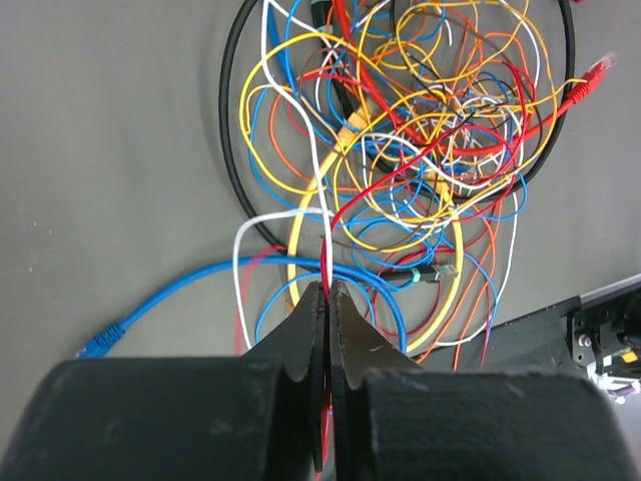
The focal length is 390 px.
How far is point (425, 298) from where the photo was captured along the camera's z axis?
34.6 centimetres

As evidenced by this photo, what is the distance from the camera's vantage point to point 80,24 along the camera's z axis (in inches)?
8.78

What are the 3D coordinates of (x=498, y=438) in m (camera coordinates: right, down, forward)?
(0.013, 0.015, 0.030)

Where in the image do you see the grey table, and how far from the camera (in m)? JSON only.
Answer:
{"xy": [111, 150], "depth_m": 0.240}

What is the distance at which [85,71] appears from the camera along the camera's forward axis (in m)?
0.228

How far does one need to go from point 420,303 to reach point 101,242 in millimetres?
252

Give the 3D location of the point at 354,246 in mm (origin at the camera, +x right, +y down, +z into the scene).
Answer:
(22, 4, 310)

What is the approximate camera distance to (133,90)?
238 mm

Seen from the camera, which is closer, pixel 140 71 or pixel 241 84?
pixel 140 71

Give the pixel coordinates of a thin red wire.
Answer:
[324,263]

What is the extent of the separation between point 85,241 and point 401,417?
0.867ft

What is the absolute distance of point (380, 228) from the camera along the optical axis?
315 mm

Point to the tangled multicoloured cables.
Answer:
[421, 131]

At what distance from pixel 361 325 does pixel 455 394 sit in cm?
6.8

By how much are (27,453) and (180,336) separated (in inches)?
10.36

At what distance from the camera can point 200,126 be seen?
10.08 inches

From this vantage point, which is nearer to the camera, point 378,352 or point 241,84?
point 378,352

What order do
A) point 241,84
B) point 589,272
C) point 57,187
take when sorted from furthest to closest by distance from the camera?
point 589,272 > point 241,84 > point 57,187

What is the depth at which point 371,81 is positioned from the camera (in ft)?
0.893

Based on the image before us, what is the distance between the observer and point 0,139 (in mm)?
219
